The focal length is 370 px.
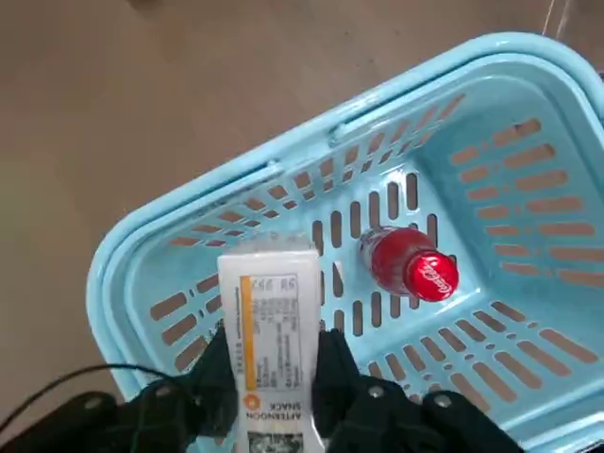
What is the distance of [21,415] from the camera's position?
1.331 ft

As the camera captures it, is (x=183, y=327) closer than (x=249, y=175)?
No

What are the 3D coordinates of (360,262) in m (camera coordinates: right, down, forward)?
(0.059, 0.034, 0.386)

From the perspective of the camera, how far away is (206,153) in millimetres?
390

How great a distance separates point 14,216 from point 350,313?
0.384 meters

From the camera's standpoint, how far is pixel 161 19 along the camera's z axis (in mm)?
387

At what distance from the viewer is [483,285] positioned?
378 millimetres

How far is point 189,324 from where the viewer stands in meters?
0.287

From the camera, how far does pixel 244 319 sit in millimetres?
116

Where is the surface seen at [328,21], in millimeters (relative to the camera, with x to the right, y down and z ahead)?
(25, -220, 381)

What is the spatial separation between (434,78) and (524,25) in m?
0.263

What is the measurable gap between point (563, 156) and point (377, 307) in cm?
22.2

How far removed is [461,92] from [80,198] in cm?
38.6

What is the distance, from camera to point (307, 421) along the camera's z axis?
0.398ft

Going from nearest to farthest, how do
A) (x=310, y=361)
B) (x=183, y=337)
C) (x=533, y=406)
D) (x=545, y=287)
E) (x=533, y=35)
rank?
(x=310, y=361), (x=533, y=35), (x=533, y=406), (x=183, y=337), (x=545, y=287)

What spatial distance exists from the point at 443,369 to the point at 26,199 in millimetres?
457

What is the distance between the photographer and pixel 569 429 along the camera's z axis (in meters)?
0.205

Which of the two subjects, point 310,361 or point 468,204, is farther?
point 468,204

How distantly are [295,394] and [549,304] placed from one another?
26.7cm

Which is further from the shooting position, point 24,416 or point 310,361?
point 24,416

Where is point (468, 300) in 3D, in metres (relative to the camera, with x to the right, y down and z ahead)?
(0.171, 0.073, 0.379)

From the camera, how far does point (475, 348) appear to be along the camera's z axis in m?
0.304

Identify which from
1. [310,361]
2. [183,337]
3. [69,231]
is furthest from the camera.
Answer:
[69,231]
